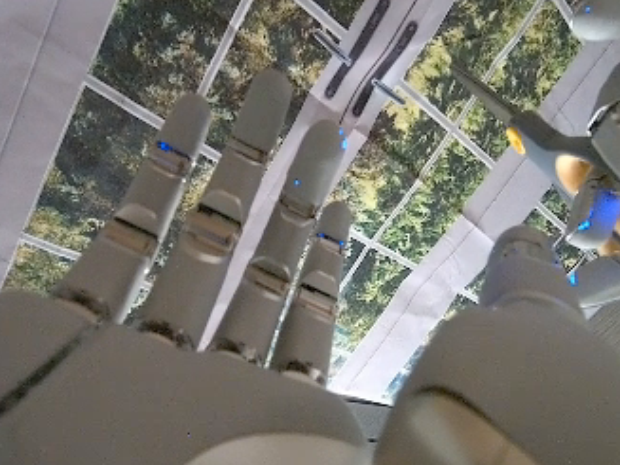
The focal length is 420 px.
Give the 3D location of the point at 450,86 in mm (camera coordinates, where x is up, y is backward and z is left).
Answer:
(185, -602, -192)

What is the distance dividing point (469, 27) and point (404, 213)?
249 millimetres

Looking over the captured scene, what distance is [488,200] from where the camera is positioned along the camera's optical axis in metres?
0.73

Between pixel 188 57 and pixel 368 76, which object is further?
pixel 368 76

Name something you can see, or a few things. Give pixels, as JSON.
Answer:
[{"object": "scissors", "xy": [550, 143]}]

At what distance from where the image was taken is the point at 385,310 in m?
0.77

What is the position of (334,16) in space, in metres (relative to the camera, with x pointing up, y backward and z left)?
(0.236, -0.514, -0.028)

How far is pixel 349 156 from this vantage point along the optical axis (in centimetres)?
59.5

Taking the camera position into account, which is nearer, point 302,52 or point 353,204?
point 302,52

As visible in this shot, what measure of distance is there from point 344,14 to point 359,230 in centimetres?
27.9

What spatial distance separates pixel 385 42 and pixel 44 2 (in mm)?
385

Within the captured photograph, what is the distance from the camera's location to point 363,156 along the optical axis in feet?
1.97

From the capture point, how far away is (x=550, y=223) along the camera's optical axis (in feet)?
2.69

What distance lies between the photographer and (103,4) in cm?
44.8

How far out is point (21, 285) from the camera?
52.8 cm

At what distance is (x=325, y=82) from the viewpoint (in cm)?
54.5

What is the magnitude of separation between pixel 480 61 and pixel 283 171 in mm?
305

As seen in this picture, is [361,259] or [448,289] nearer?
[361,259]
